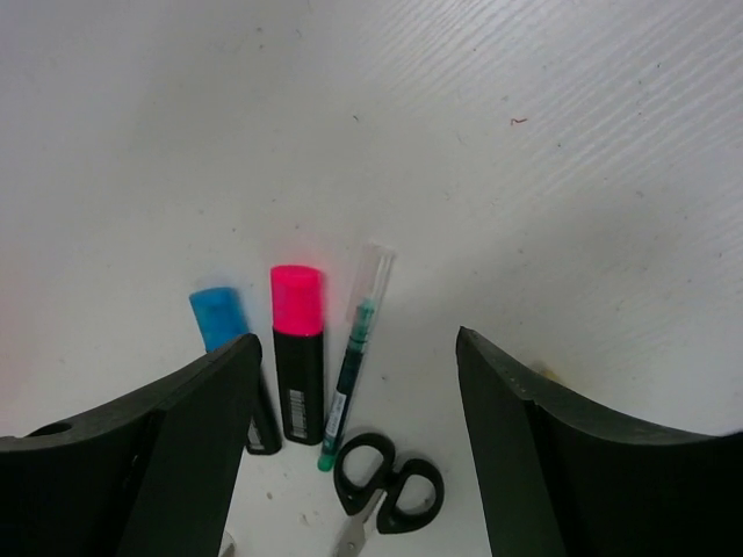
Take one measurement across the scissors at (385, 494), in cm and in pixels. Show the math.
Physical size ≈ 6.3 cm
Edge pixels: (338, 494), (444, 494)
Size in the image = 444 - 338 = 106 px
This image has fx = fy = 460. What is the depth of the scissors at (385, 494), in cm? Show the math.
Depth = focal length × physical size / size in the image = 460 × 6.3 / 106 = 27.3 cm
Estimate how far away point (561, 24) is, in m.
0.17
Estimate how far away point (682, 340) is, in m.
0.20
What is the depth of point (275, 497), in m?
0.30
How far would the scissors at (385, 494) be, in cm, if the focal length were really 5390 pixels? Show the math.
Depth = focal length × physical size / size in the image = 5390 × 6.3 / 106 = 320.3 cm
